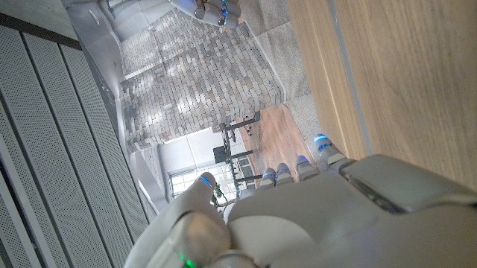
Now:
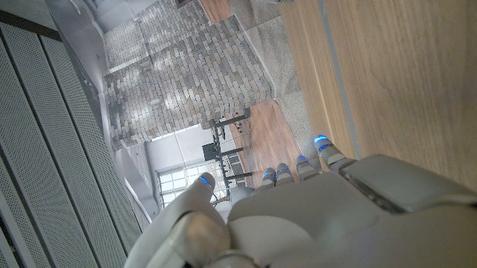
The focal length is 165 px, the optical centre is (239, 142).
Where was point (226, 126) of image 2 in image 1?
[236, 130]
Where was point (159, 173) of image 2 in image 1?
[170, 175]
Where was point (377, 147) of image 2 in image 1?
[391, 151]
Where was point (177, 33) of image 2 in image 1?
[189, 40]
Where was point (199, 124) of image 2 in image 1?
[210, 128]
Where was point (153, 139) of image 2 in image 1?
[165, 142]
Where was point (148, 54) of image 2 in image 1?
[162, 61]
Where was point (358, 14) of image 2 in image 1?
[371, 25]
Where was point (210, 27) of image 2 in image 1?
[221, 34]
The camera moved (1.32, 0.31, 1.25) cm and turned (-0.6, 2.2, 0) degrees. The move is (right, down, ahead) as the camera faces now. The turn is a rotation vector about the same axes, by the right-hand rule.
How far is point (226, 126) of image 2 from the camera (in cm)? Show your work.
Same point in image 1: (236, 130)
Lens distortion: small
Corrected for the turn = (236, 130) rotated by (0.6, -2.2, 0) degrees = (230, 128)
Parallax in x = 230 - 226 = 4 px, too small to triangulate
Depth ≈ 62.0 cm
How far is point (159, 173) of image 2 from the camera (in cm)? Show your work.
Same point in image 1: (170, 175)
Lens distortion: small
Corrected for the turn = (170, 175) rotated by (0.6, -2.2, 0) degrees = (163, 174)
Parallax in x = 163 - 159 = 4 px, too small to triangulate
Depth ≈ 71.2 cm
